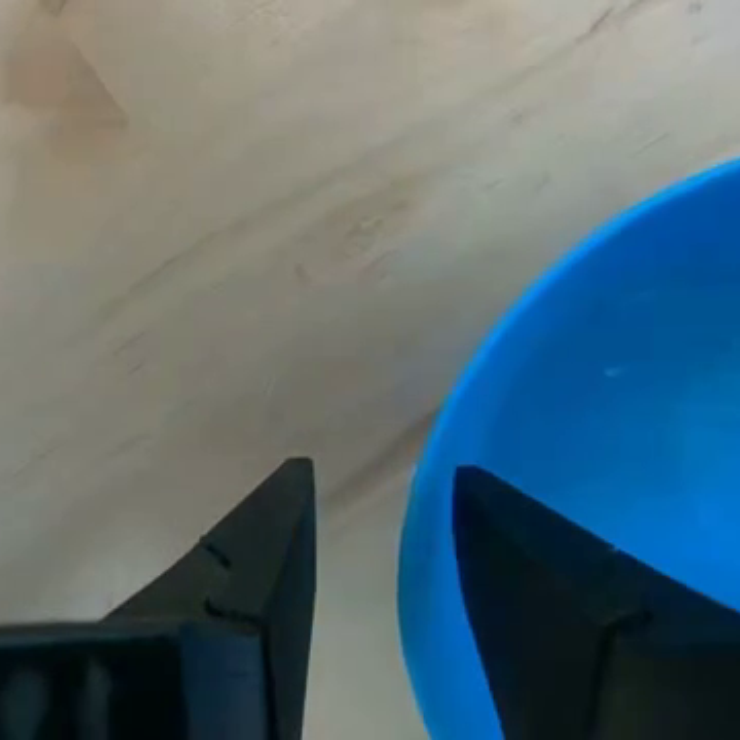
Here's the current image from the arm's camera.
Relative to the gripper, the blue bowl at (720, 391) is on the right.
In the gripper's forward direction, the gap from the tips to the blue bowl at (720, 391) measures 2.3 centimetres.
